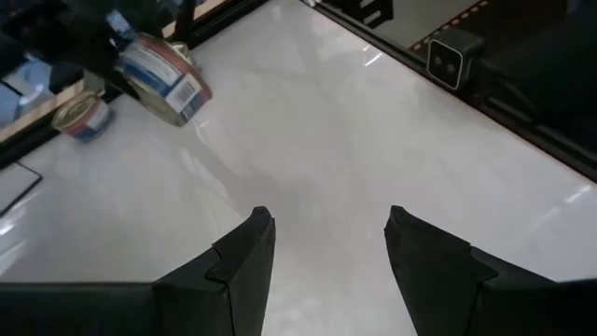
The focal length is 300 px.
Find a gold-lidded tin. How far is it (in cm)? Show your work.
Pixel: (84, 117)
Endpoints: (67, 134), (101, 100)
Apparent size = sqrt((101 - 67)**2 + (134 - 100)**2) = 48 px
Actual size ~ 7.7 cm
Distance = focal length * actual size / apparent size = 300 * 7.7 / 48 = 48.1 cm
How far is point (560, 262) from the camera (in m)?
0.202
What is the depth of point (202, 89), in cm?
29.3
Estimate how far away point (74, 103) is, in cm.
50.8
